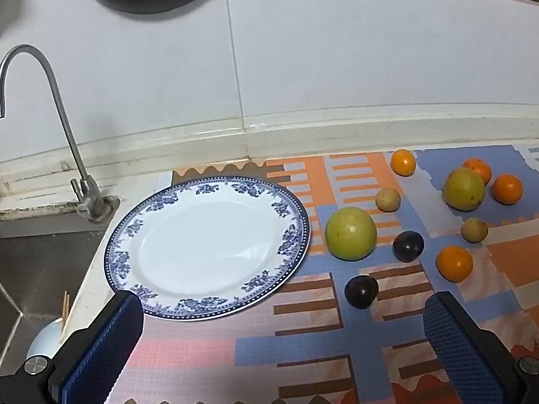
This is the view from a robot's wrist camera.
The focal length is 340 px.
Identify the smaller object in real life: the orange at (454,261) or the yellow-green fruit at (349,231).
the orange
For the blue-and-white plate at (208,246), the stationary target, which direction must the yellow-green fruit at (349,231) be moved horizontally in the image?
left
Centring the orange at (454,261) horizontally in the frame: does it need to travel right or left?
left
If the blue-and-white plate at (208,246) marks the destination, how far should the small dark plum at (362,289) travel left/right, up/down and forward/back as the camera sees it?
14.2 centimeters left, 2.3 centimeters up, 8.1 centimeters forward
